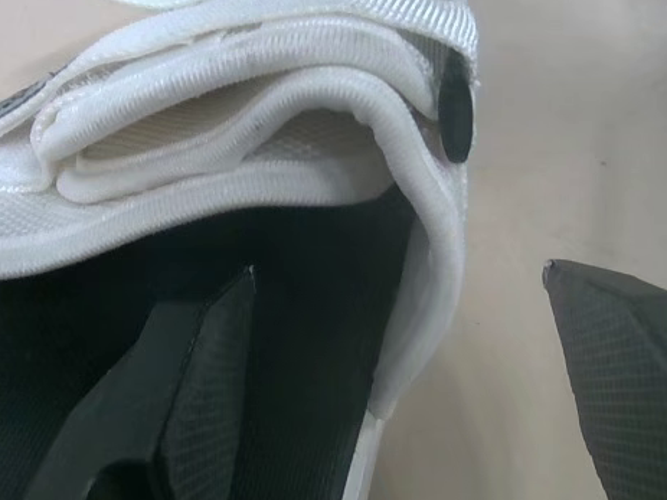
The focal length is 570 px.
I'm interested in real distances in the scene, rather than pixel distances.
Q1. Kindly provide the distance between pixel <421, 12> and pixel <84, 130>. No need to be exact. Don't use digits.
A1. six centimetres

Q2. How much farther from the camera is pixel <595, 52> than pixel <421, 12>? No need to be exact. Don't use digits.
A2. eighteen centimetres

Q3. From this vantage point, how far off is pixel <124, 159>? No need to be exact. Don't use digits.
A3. ten centimetres

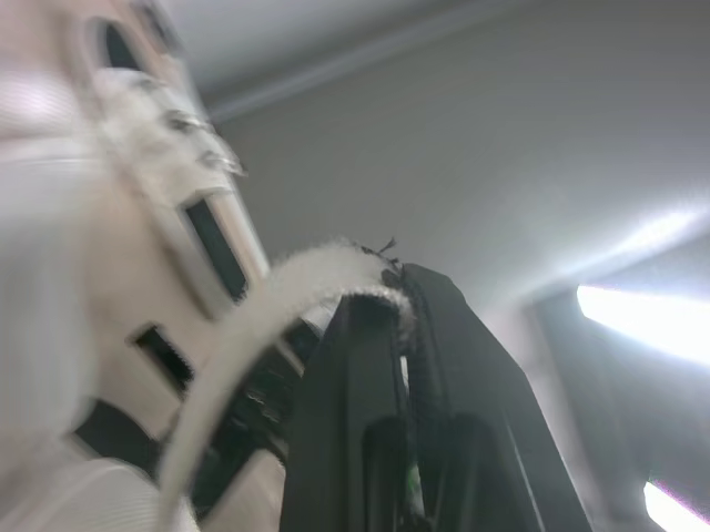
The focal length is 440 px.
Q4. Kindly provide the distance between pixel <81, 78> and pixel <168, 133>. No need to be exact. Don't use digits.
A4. seven centimetres

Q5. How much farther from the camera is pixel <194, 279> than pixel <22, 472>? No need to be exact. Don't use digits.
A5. twenty-two centimetres

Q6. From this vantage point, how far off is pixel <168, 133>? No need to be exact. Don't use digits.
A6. thirty-three centimetres

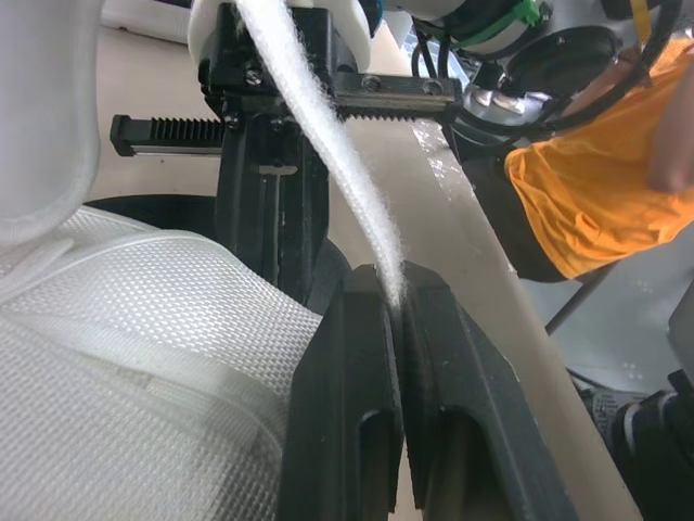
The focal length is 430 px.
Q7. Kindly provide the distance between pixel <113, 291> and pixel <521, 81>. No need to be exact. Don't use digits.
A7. twenty-seven centimetres

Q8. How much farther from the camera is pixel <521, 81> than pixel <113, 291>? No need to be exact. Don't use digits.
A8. eighteen centimetres

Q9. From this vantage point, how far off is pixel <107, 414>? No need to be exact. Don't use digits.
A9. seven centimetres

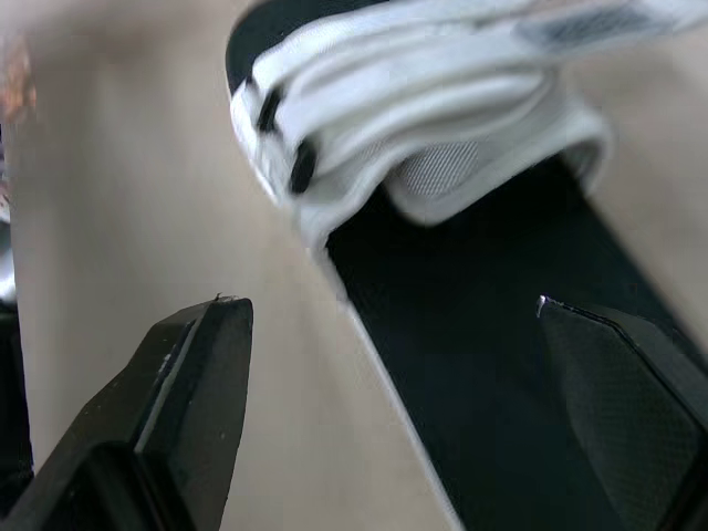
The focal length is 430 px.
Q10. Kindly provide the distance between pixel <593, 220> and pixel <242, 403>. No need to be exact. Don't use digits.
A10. thirteen centimetres

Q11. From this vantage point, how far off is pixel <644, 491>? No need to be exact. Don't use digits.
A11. six centimetres

